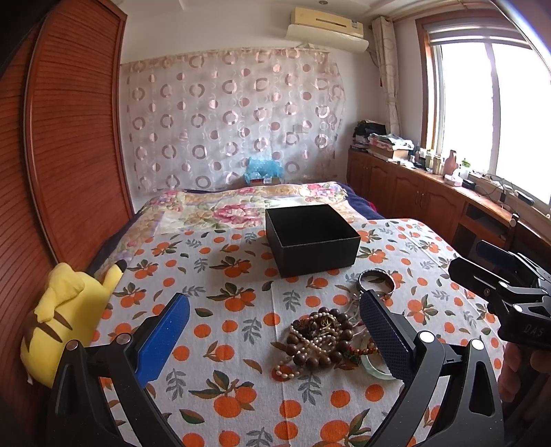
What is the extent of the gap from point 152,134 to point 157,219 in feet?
4.103

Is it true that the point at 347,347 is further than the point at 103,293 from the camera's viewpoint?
No

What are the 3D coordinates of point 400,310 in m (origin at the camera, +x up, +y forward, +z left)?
(-0.107, 0.246, -0.175)

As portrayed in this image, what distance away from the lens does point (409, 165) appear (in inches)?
57.02

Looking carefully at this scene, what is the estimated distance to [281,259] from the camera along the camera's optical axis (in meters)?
0.297

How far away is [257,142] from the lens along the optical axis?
200.1 centimetres

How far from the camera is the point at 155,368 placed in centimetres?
6.3

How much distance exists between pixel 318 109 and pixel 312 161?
56.6cm

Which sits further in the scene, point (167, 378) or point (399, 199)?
point (399, 199)

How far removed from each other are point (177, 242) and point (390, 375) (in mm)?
413

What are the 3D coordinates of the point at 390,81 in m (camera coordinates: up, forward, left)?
(1.566, 1.502, -1.177)

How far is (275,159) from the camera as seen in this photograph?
83.14 inches

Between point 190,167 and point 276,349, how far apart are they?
2098 millimetres

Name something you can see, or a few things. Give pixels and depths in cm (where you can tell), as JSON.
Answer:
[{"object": "bed", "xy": [241, 385], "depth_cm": 17.1}, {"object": "black box", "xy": [312, 239]}]

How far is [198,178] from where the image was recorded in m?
2.025

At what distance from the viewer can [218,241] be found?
398mm

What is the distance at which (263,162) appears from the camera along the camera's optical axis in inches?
81.85

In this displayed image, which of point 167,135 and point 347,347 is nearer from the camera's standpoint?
point 347,347
